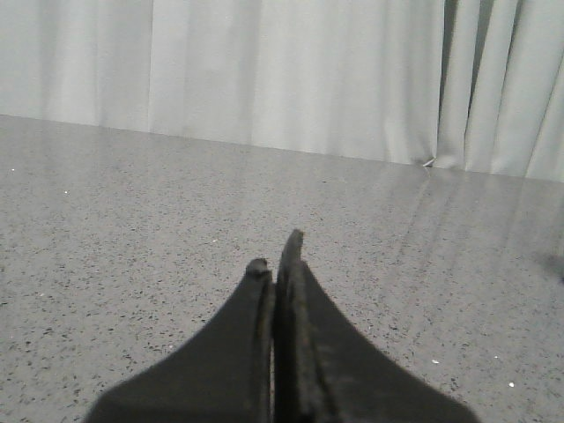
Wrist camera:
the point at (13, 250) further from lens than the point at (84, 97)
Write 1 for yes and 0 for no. 0
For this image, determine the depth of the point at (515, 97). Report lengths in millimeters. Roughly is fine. 773 millimetres.
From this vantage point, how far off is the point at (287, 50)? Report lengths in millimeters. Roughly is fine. 735 millimetres.
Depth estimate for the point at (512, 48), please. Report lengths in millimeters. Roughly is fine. 760 millimetres.
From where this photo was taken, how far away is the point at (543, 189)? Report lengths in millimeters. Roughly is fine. 747 millimetres.
